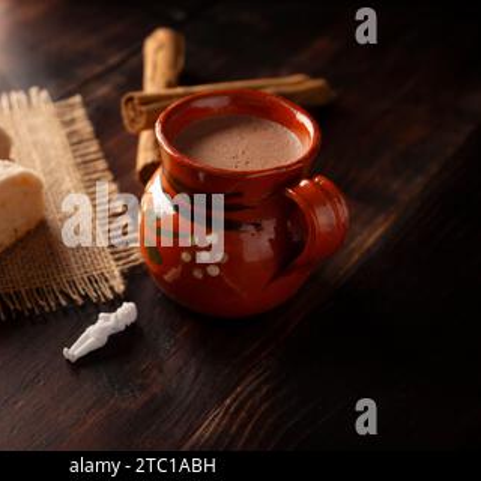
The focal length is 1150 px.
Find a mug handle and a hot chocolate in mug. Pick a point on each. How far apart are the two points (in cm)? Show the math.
Mug handle: at (319, 220), depth ≈ 48.0 cm
Hot chocolate in mug: at (248, 211), depth ≈ 49.1 cm
Gap across the image ≈ 2.9 cm
Depth gap = 49.1 - 48.0 = 1.1 cm
Straight-line distance = √(gap across the image² + depth gap²) = √(2.9² + 1.1²) = 3.1 cm
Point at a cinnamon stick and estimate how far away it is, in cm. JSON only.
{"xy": [161, 99], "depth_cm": 62.4}
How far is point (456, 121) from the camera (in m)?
0.651
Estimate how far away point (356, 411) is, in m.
0.490
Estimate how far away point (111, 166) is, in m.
0.622
